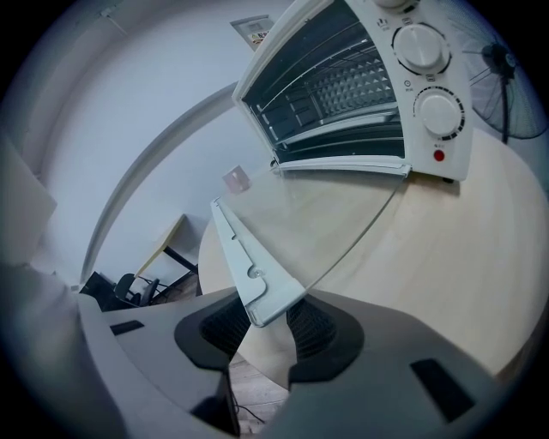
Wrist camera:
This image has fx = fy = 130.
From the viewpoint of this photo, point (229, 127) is 1042mm away.
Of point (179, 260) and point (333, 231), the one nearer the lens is point (333, 231).
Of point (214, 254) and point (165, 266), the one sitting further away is point (165, 266).
